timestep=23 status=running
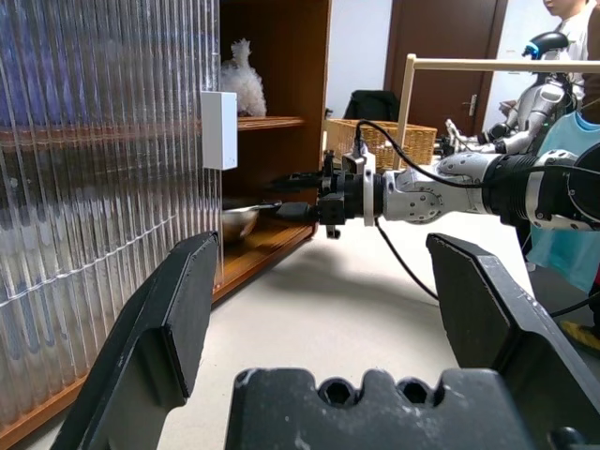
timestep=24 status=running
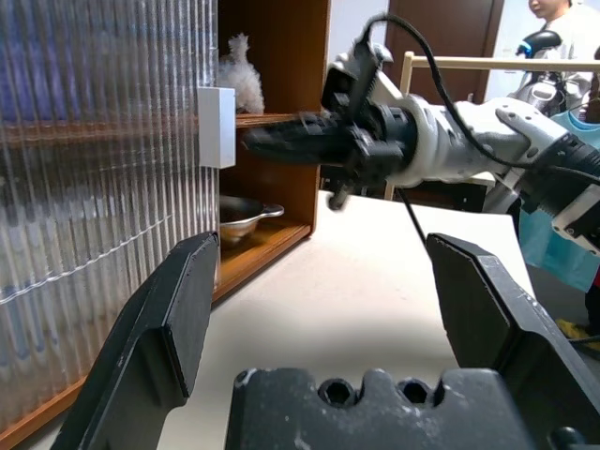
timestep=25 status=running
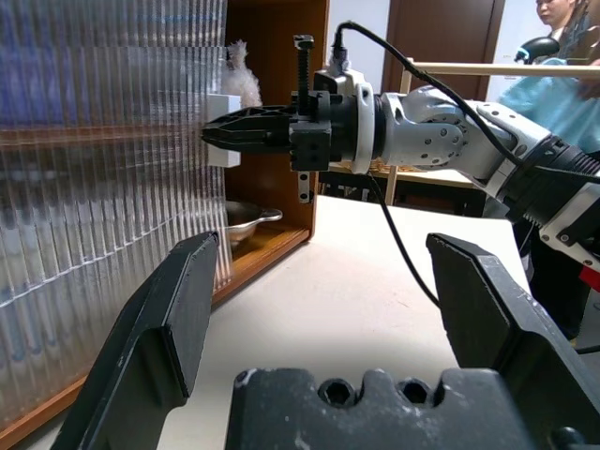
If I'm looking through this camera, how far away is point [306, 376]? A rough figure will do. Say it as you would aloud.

Fifty-nine millimetres

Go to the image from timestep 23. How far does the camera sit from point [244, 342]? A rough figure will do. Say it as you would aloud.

Two hundred eighty-nine millimetres

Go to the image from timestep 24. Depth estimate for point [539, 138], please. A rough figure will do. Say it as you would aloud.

Two hundred eighty-eight millimetres

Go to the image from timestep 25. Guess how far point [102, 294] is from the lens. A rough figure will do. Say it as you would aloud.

Two hundred thirty-one millimetres

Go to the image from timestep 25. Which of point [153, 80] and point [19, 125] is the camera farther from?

Point [153, 80]

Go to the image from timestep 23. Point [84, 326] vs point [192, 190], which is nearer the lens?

Point [84, 326]

